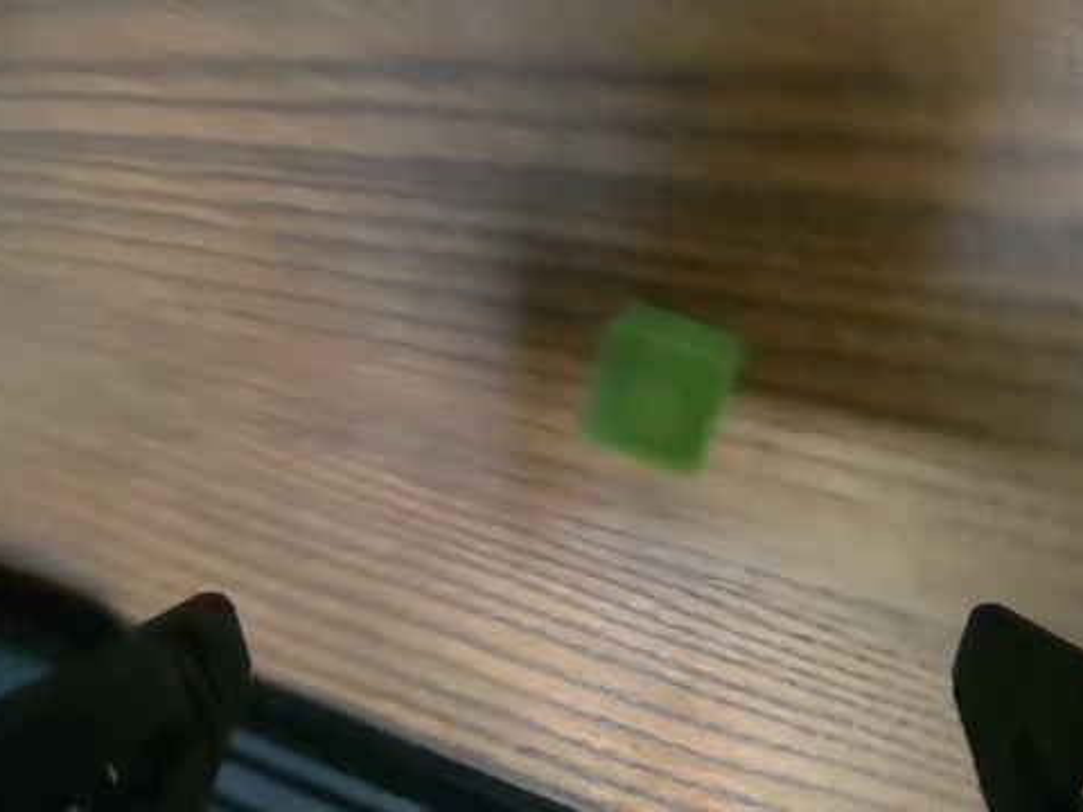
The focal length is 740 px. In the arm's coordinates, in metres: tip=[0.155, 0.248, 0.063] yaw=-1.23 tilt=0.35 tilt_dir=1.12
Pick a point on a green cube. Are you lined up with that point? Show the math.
Green cube: pixel (662, 391)
Going straight down, the gripper lands at: (687, 463)
Error right in the image ≈ -0.002 m
Error up in the image ≈ 0.024 m
Image right, in the arm's axes = (cos(yaw), sin(yaw)) = (cos(-1.23), sin(-1.23)) = (0.334, -0.942)
Image up, in the arm's axes = (-sin(yaw), cos(yaw)) = (0.942, 0.334)
Move = error right × image right + error up × image up = -0.002 × (0.334, -0.942) + 0.024 × (0.942, 0.334) = (0.022, 0.010) m
Goal = tip + move = (0.155, 0.248) + (0.022, 0.010) = (0.177, 0.258) m
Length of the move = √(0.022² + 0.010²) = 0.024 m
Lined up (within 0.02 m)? 0.024 ≥ 0.02, so no
